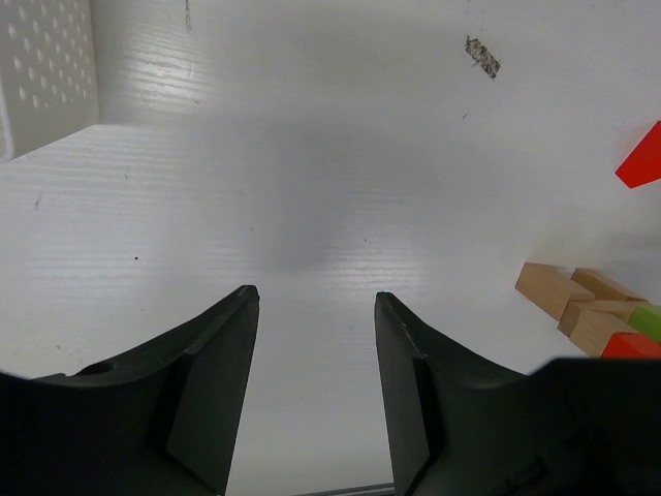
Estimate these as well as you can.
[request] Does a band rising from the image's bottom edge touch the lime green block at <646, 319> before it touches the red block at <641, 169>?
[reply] yes
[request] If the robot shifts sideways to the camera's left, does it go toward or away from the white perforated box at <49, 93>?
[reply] toward
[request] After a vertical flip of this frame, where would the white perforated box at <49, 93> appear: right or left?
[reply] left
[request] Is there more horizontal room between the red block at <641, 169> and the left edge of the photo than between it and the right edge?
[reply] yes
